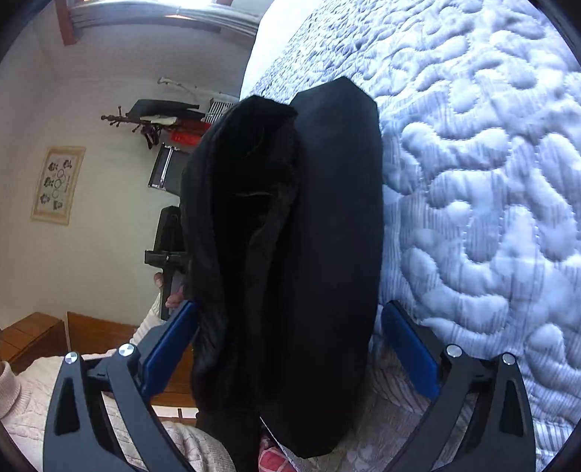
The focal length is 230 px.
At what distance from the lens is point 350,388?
3.70 inches

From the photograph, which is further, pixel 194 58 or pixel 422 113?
pixel 194 58

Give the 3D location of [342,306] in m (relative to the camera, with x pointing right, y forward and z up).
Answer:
(0.023, 0.094, -0.030)

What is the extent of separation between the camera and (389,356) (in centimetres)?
9.7

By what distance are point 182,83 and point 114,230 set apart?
193.4 centimetres

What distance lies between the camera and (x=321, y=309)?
96 mm

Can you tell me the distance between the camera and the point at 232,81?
2.27 meters

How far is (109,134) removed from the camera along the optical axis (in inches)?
71.02

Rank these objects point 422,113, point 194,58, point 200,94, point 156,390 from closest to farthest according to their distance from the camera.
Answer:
point 156,390
point 422,113
point 194,58
point 200,94

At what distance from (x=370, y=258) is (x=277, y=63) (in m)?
0.57

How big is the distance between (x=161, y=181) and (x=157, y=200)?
0.73 m

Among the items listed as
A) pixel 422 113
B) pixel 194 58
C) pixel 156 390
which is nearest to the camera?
pixel 156 390

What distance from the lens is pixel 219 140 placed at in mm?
87

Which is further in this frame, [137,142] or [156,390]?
[137,142]

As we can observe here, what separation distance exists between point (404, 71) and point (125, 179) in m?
2.71

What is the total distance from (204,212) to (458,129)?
0.12m

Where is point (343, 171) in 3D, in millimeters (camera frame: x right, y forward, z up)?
(23, 96, 28)

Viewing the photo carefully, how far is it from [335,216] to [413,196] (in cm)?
3.9

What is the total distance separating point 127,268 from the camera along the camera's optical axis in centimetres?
200.6

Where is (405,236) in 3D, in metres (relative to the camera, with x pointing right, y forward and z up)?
(0.054, 0.097, 0.000)

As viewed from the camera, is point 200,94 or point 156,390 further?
point 200,94

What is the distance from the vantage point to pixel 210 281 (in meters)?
0.10

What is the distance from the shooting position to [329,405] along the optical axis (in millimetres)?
94
